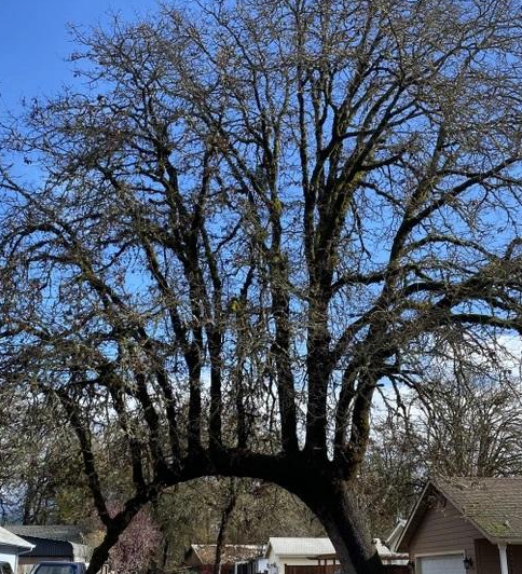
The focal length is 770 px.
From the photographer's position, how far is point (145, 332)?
1421 centimetres

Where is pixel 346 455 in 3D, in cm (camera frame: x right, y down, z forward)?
(183, 360, 1641)

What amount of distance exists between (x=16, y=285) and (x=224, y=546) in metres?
66.0

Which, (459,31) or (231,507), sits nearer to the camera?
(459,31)

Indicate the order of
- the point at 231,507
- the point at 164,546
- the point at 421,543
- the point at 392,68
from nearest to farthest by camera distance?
the point at 392,68
the point at 421,543
the point at 231,507
the point at 164,546

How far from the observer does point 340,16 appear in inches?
624

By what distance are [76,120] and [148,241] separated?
9.53 ft

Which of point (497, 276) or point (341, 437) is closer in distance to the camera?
point (497, 276)

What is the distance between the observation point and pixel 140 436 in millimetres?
15993

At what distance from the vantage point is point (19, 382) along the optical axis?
13.0 m

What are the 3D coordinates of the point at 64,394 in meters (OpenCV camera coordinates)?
(-3.63, 1.98, 14.20)

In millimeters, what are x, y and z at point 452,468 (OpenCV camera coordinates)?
(4655, 4416, 18652)

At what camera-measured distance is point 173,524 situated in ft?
237

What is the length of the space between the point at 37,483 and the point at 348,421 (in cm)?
798

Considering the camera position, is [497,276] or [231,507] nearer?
[497,276]

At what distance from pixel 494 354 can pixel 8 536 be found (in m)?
25.5

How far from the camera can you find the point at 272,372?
1409cm

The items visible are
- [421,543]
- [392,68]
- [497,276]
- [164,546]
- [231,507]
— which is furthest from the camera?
[164,546]

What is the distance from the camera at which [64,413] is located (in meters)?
14.7

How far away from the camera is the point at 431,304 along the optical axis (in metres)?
14.4

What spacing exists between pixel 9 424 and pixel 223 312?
15.0 feet

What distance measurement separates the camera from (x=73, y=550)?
43.6 metres

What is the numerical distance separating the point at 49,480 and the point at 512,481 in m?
14.5
